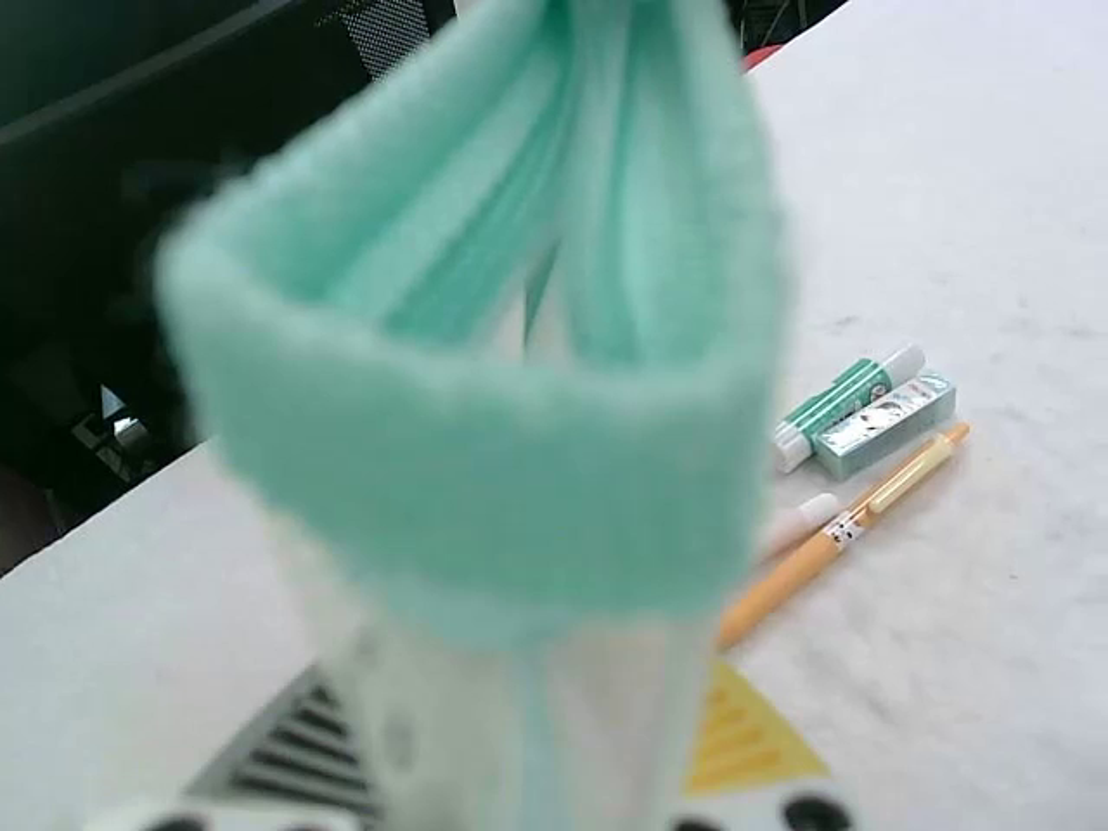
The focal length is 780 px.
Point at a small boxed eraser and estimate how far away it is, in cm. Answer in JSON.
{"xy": [921, 402], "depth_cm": 32.3}
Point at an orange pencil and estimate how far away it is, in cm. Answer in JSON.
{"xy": [863, 515], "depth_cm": 31.0}
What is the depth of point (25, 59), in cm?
58.0
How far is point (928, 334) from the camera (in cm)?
37.0
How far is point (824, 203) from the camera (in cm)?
47.1
